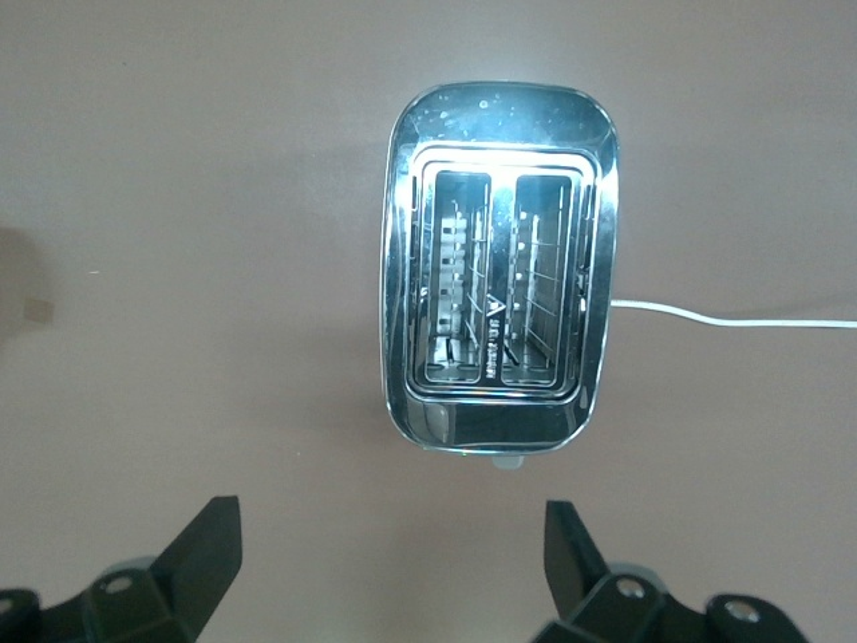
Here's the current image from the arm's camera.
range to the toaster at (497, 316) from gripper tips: 20cm.
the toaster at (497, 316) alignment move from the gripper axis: 6cm to the right, then 4cm up.
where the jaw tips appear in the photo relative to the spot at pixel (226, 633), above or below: Above.
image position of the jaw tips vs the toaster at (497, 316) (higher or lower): Lower.
